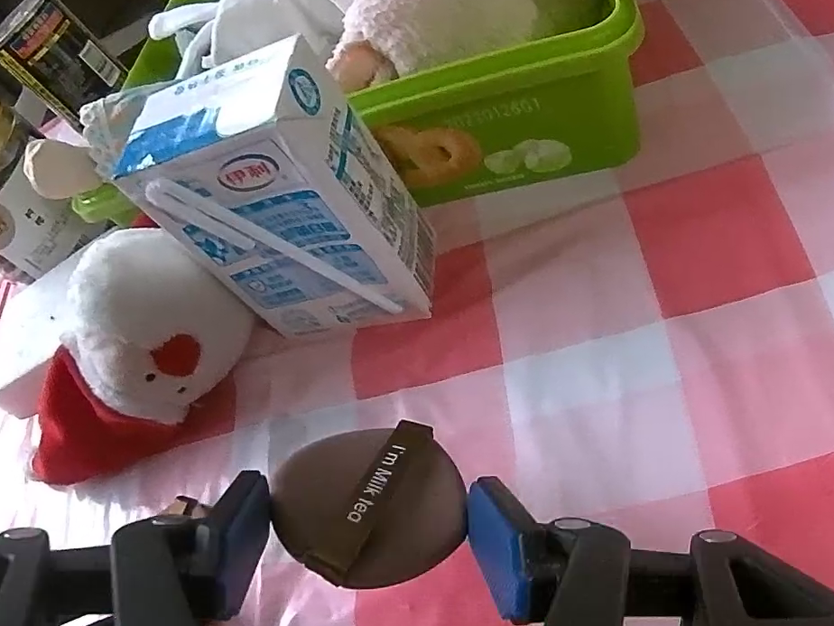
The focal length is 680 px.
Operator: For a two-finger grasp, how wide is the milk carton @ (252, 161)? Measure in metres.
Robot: 0.07 m
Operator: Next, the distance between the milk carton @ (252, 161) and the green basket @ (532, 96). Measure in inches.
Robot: 4 in
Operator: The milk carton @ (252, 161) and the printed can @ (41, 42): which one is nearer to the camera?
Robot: the milk carton
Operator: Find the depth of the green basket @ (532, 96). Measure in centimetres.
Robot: 21 cm
